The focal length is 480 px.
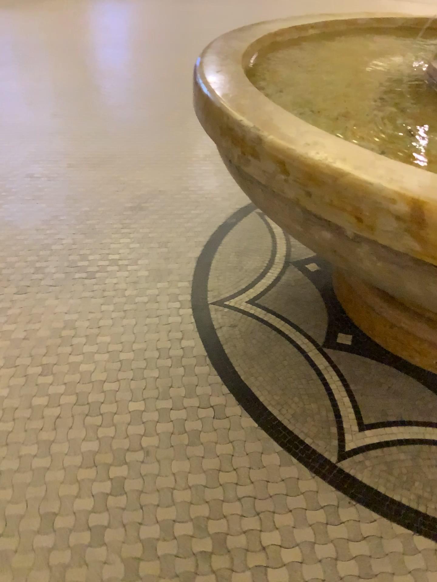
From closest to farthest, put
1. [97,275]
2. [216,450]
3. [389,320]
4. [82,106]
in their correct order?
1. [216,450]
2. [389,320]
3. [97,275]
4. [82,106]

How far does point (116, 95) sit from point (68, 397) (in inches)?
109

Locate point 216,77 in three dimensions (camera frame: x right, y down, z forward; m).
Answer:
(0.00, -0.53, 1.23)

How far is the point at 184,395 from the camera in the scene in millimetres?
1426

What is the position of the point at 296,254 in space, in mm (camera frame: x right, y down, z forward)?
(329, -127, 2020)

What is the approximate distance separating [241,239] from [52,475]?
1226mm

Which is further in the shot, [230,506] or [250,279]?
[250,279]

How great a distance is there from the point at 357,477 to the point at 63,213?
166 centimetres

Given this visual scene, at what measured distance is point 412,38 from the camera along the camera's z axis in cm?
202

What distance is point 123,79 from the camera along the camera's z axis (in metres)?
3.82

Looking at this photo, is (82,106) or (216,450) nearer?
(216,450)

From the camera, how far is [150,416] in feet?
4.47

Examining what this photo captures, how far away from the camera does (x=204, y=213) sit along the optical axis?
2.25 meters

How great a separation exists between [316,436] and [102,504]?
58 centimetres

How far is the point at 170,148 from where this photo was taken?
284cm

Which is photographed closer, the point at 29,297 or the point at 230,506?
the point at 230,506

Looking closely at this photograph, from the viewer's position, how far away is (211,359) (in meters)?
1.54

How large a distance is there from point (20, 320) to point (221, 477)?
883mm

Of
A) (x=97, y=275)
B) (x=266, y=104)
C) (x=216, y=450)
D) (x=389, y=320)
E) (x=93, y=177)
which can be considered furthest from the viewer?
(x=93, y=177)

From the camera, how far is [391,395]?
1453 millimetres

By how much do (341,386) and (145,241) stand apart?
1032 mm

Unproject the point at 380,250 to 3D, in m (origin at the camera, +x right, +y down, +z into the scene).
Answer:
(0.29, -0.06, 0.87)

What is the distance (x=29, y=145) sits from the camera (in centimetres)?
279
